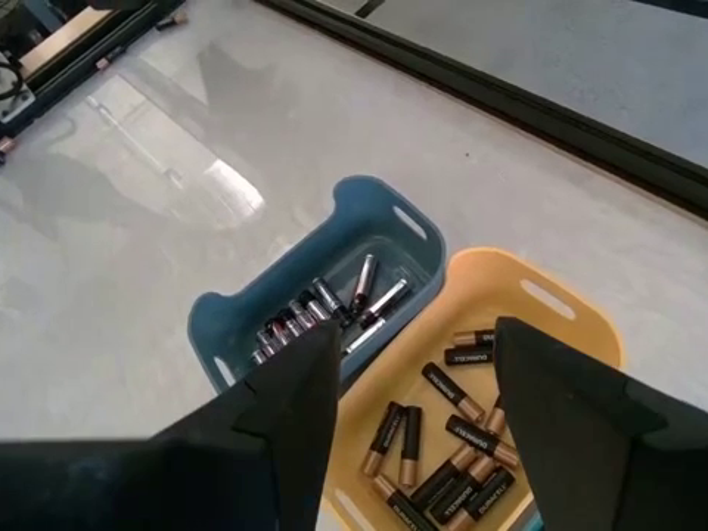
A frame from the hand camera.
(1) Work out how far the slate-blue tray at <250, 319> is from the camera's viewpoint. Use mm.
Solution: 336
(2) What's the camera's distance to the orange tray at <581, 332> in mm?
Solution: 243
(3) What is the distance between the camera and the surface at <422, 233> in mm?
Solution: 297
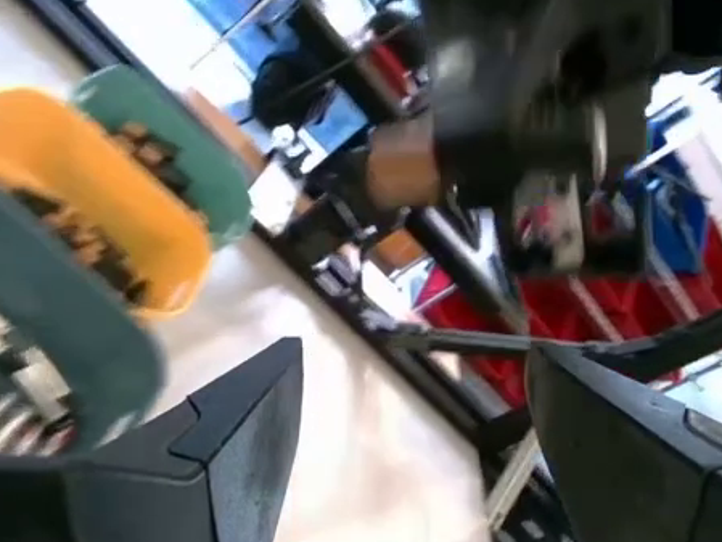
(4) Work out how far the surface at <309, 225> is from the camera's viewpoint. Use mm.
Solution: 556
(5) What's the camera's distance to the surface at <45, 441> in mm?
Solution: 256
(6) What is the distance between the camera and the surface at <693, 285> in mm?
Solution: 2199
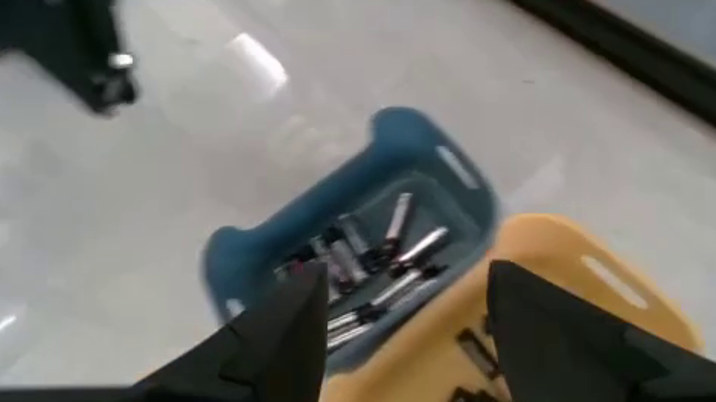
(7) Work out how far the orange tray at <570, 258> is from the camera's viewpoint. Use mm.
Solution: 239
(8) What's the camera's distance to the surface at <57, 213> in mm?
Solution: 427
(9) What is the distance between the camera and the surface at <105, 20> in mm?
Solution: 215
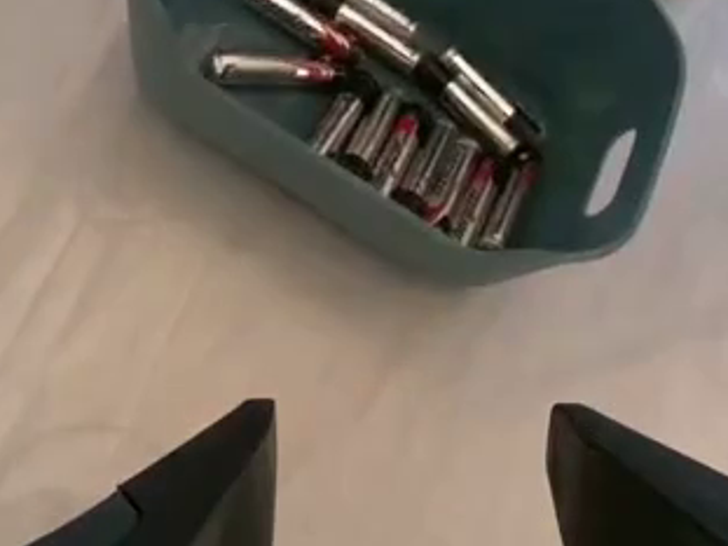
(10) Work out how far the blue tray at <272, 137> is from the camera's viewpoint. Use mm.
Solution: 198
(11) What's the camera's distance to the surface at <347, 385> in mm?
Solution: 224
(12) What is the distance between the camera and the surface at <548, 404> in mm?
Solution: 249
